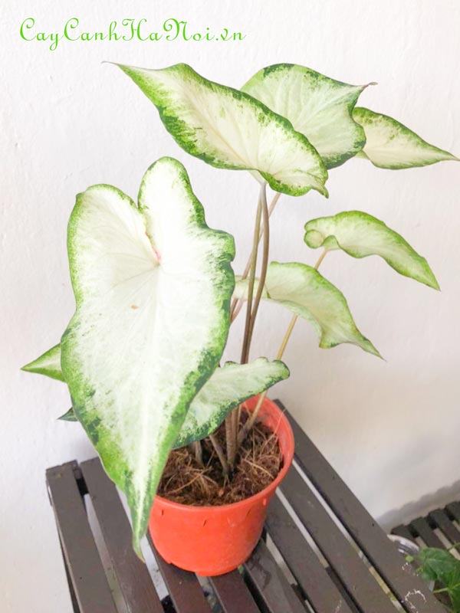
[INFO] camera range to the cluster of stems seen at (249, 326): 27.3 in
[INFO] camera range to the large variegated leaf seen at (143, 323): 20.7 in
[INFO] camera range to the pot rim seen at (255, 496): 28.3 in
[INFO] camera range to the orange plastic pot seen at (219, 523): 28.5 in
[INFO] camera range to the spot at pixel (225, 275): 20.2 in
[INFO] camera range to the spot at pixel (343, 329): 27.6 in
